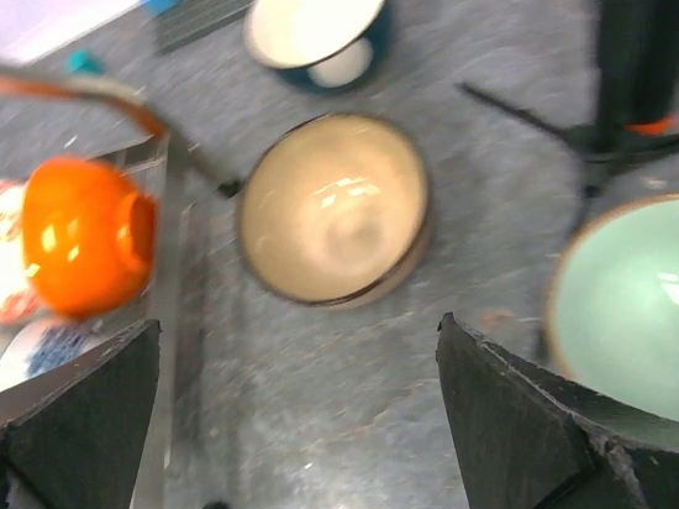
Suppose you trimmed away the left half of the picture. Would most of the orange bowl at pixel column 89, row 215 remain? no
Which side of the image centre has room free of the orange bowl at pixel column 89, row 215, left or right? right
